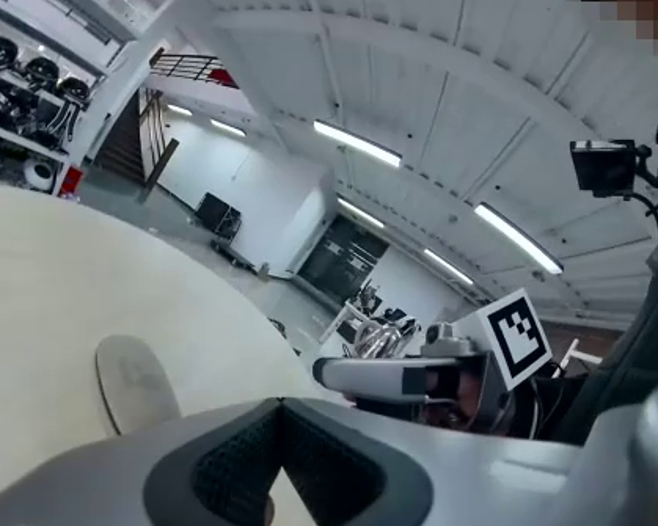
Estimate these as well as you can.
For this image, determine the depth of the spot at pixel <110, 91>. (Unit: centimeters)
140.1 centimeters
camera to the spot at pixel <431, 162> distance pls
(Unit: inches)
118.0 inches
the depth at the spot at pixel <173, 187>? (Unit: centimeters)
495.2 centimeters
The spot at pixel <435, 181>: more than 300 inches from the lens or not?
no
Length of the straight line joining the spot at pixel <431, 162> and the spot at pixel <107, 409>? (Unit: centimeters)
357.3 centimeters
